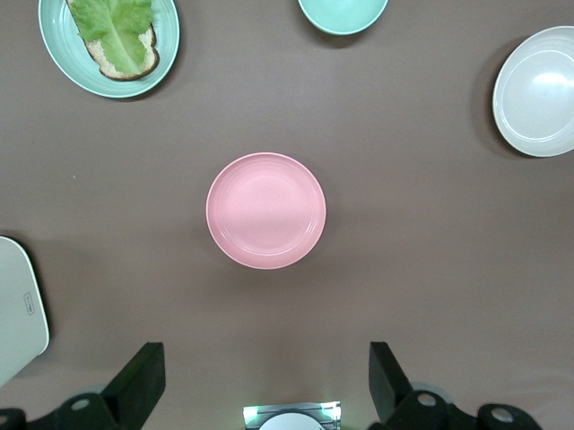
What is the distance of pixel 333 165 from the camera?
1.913ft

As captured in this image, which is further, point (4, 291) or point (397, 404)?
point (4, 291)

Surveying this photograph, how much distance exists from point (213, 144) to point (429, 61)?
37.1 centimetres

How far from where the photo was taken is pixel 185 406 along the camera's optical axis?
683 millimetres

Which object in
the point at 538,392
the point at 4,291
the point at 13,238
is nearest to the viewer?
the point at 4,291

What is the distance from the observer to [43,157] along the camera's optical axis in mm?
563

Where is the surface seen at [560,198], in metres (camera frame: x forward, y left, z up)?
(0.609, -0.479, 0.036)

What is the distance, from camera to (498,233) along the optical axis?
619 millimetres

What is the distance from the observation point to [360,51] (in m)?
0.54

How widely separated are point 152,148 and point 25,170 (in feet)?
0.70

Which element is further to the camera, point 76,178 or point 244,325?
point 244,325

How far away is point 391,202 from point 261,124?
257mm

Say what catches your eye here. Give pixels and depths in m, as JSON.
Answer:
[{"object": "pink plate", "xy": [266, 210], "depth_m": 0.596}]

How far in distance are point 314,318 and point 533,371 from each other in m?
0.46

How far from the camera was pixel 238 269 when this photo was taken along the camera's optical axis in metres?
0.62

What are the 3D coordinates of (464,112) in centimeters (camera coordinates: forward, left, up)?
(56.9, -28.7, 17.6)

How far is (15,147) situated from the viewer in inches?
21.97

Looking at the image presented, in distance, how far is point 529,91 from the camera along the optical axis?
0.56 meters
